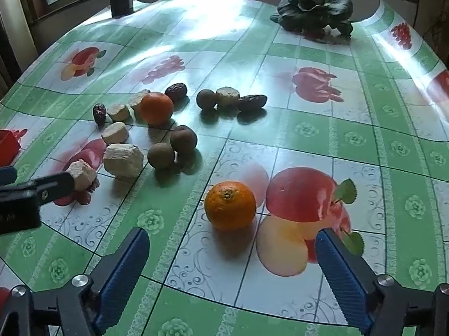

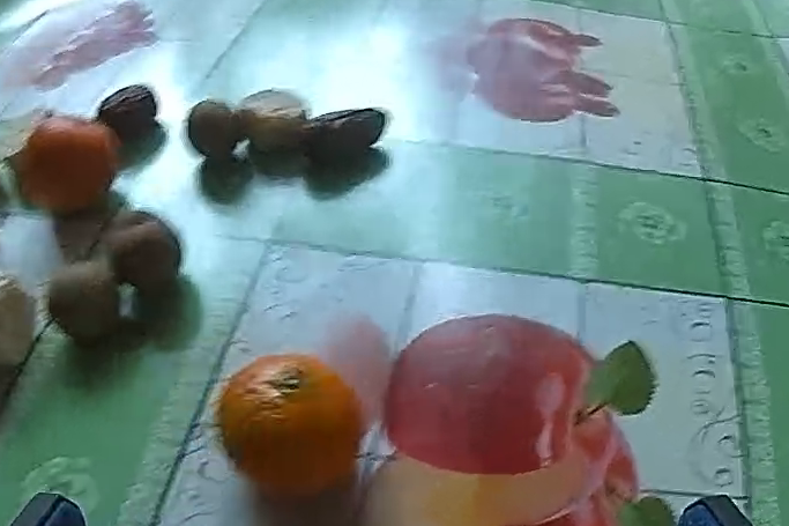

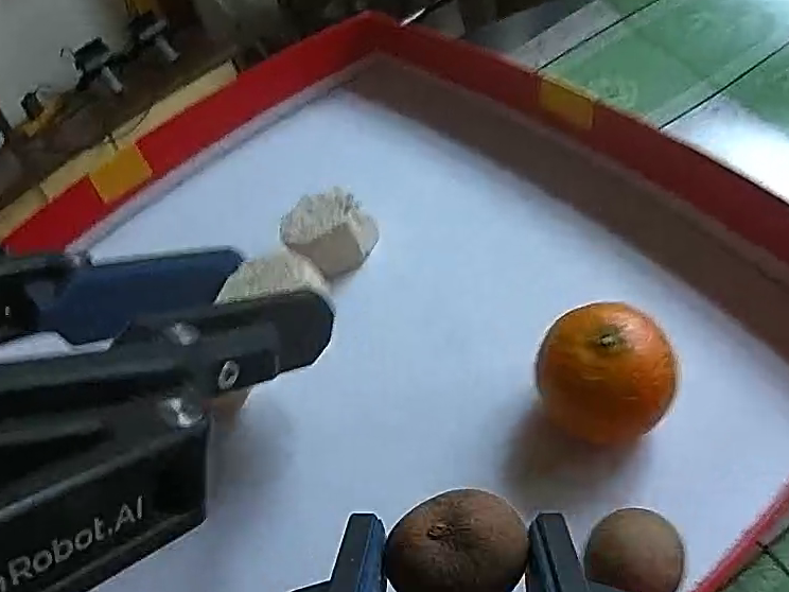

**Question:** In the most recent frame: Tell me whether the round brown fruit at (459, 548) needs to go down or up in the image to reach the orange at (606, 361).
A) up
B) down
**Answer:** A

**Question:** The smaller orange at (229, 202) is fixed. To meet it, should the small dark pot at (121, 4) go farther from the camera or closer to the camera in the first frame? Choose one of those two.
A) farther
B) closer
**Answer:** B

